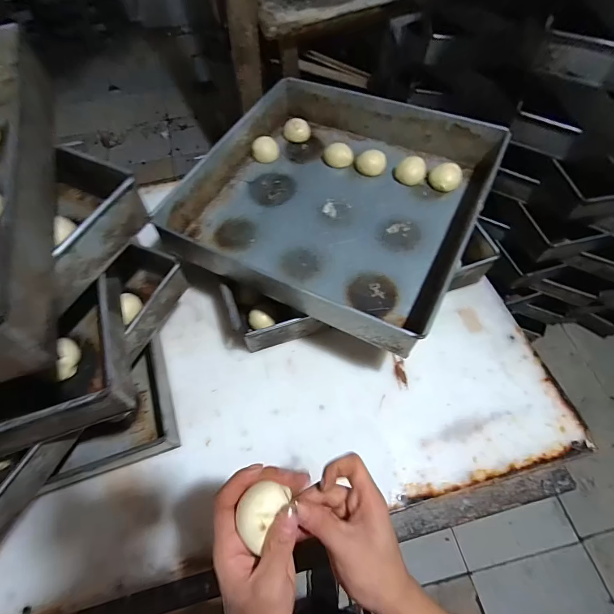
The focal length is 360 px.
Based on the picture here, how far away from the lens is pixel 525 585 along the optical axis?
1099 mm

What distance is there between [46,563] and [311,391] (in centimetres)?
39.6

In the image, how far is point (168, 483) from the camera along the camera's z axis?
44.9 centimetres

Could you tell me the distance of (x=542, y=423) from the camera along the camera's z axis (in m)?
0.49

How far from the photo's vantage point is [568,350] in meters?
1.43

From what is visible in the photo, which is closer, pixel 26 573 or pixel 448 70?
pixel 26 573

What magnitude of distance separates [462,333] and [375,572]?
1.269ft

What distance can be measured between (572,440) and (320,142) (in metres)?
0.62

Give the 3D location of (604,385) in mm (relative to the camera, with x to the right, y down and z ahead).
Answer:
(1111, 304, 1414)

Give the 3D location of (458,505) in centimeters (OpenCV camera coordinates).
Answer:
(19.1, 25.5, 45.8)

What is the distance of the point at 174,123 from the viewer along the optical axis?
2215mm

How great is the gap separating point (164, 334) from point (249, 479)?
35.9cm

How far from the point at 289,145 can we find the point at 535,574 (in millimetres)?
1405

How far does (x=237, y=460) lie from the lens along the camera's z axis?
0.47 meters

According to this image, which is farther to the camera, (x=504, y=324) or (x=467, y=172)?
(x=467, y=172)

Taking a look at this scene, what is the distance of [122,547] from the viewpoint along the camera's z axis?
1.349 feet

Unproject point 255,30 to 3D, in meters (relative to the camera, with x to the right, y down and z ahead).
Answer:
(-0.170, -0.861, 1.162)

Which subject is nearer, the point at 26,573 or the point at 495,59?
the point at 26,573

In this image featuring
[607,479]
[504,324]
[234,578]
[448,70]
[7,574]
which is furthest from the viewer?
[607,479]

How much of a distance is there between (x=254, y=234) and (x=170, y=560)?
1.526 ft

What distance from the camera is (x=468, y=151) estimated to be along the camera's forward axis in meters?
0.64

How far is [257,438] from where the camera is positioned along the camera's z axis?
1.597ft

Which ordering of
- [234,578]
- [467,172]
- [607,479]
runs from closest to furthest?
[234,578] → [467,172] → [607,479]
